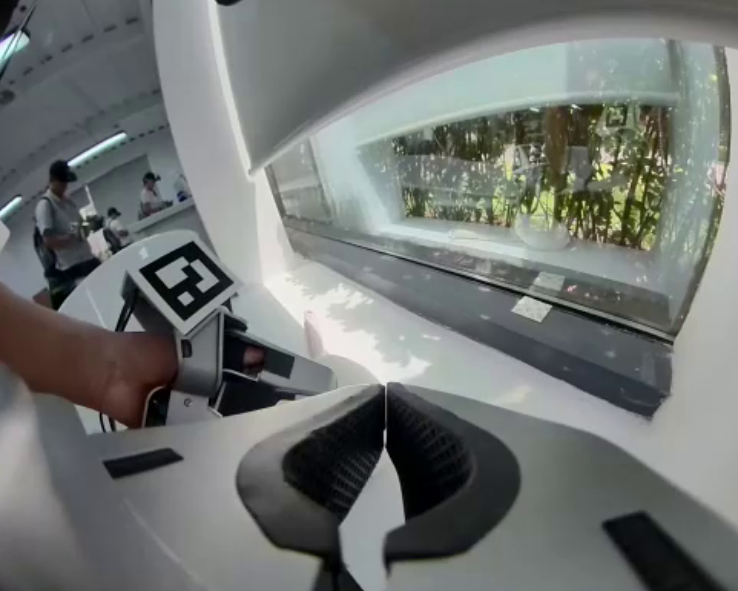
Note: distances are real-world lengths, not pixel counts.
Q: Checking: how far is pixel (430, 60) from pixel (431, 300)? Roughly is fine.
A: The distance is about 31 centimeters.
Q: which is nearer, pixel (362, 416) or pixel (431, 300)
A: I'd say pixel (362, 416).
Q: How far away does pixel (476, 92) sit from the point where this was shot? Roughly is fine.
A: Somewhere near 30 centimeters.
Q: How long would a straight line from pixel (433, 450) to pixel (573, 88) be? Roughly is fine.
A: It comes to 46 centimeters.
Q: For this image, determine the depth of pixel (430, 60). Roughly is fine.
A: The camera is 11 centimeters from pixel (430, 60).
